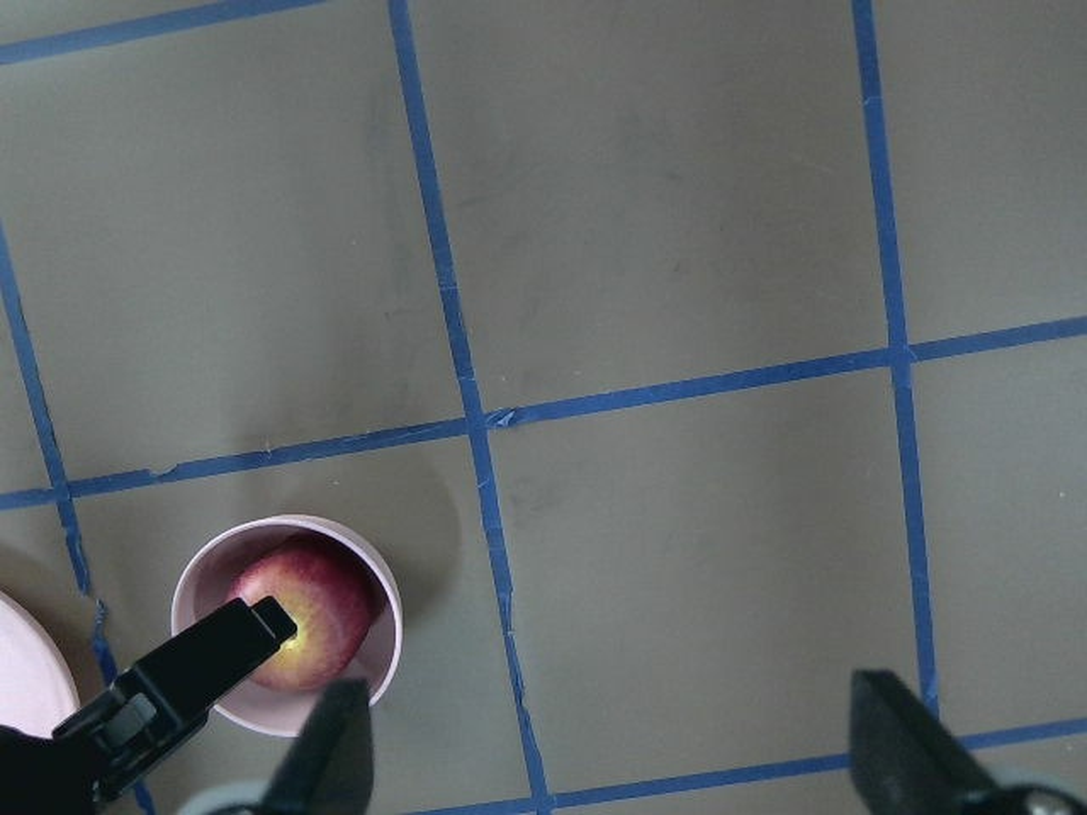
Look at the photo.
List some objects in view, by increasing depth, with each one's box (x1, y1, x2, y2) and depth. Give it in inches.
- pink bowl: [172, 514, 403, 737]; 16.4 in
- pink plate: [0, 593, 78, 737]; 18.3 in

